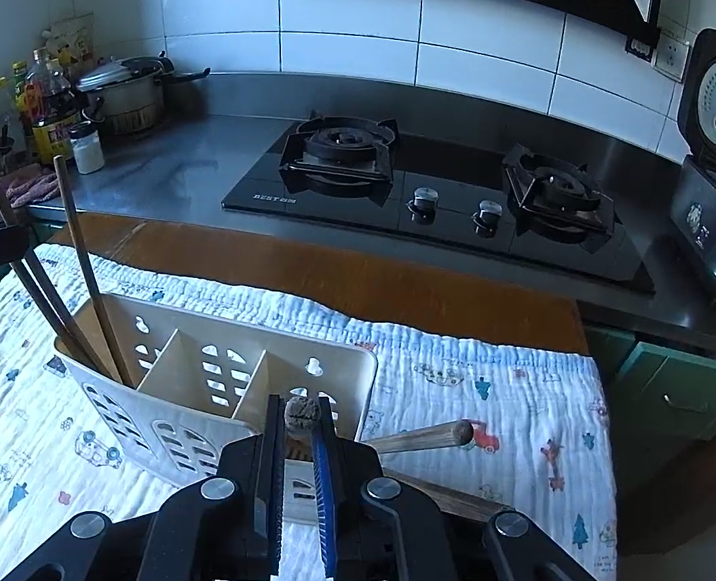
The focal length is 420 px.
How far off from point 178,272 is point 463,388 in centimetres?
35.7

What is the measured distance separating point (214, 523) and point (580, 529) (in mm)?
353

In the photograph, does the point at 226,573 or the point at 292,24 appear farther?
the point at 292,24

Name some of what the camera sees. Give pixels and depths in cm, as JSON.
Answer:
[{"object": "white utensil holder", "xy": [227, 379], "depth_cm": 27.3}]

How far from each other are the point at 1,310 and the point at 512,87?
1067 mm

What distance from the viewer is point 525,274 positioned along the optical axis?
22.80 inches

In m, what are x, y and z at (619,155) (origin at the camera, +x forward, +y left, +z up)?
(0.853, -0.663, 0.332)

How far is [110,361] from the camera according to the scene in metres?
0.258

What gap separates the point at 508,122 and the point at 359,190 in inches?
17.83

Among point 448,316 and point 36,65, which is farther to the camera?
point 36,65

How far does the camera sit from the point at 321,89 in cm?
91.3

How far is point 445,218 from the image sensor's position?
2.173 ft

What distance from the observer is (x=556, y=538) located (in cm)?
27.7

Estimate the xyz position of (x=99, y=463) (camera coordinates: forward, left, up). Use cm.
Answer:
(28.4, 21.5, -14.9)

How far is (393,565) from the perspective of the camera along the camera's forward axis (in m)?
0.061

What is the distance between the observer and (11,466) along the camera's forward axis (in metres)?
0.255

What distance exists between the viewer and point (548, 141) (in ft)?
2.899
